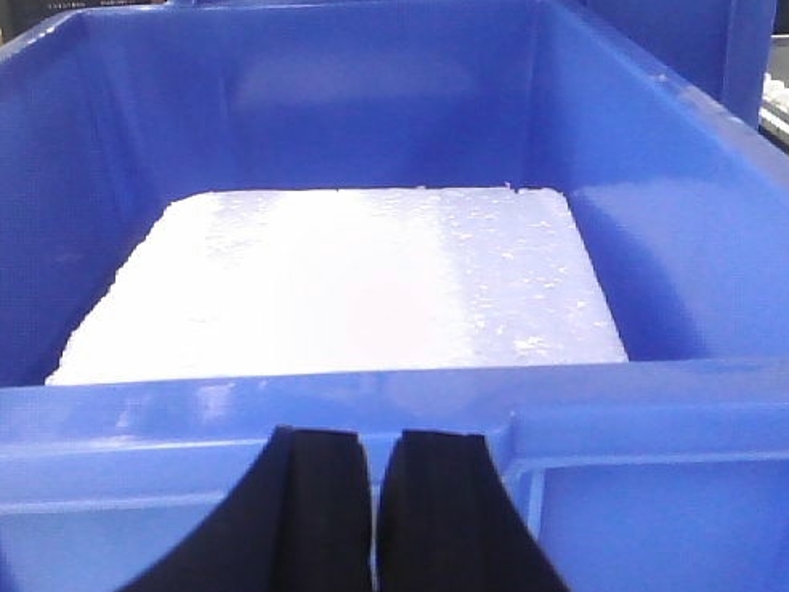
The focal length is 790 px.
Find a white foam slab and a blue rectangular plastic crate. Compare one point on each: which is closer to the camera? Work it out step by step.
White foam slab: pixel (249, 283), depth: about 39.8 cm
Blue rectangular plastic crate: pixel (698, 482), depth: about 18.4 cm
Compare the depths: 18.4 < 39.8
Answer: blue rectangular plastic crate
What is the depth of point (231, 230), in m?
0.459
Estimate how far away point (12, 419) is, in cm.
15.9
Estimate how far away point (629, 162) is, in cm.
37.6
